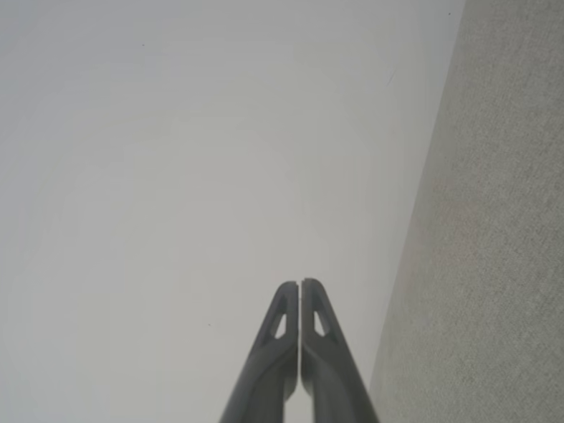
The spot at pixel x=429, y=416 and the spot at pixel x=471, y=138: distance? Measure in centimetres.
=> 24.6
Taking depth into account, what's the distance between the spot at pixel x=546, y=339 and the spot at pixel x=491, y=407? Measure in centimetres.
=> 7.2
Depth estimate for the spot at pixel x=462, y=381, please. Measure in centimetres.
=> 25.1
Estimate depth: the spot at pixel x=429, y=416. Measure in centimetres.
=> 30.5
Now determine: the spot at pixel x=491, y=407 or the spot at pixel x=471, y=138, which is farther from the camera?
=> spot at pixel x=471, y=138
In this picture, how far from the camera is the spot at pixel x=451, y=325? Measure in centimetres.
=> 27.7
